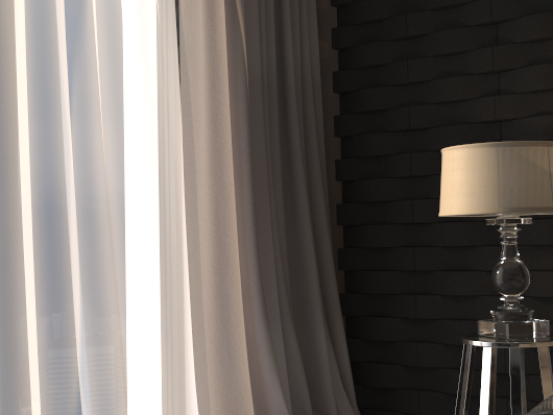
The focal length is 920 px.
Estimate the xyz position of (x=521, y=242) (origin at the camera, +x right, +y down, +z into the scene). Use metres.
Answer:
(0.96, 0.14, 3.55)

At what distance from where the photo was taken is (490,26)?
365 centimetres

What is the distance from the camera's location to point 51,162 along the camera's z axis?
280 cm

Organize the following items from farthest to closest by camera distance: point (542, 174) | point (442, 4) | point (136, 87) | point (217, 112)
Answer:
point (442, 4)
point (217, 112)
point (136, 87)
point (542, 174)

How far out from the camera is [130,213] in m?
3.11

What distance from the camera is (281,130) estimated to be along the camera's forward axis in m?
3.96

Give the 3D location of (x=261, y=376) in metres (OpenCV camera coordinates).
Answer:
(-0.06, 0.65, 3.54)

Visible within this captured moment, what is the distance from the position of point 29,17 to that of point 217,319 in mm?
1304

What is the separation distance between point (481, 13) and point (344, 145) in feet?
2.85

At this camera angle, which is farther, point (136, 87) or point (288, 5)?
point (288, 5)

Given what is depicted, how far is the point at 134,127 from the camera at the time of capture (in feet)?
10.2

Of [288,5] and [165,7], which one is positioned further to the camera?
[288,5]

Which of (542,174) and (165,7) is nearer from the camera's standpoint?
(542,174)

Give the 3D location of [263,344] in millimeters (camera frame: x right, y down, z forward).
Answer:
(-48, 518, 3507)

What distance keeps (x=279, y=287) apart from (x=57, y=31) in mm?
1417

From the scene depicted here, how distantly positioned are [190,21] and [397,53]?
994mm

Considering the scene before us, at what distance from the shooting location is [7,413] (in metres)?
2.65

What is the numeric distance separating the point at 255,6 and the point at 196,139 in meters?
0.68

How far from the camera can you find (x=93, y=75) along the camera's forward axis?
295cm

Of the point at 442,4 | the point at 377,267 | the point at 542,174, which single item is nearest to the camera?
the point at 542,174

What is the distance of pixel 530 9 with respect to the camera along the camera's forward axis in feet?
11.6

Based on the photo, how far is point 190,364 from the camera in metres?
3.40

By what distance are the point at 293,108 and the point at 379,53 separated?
45 cm
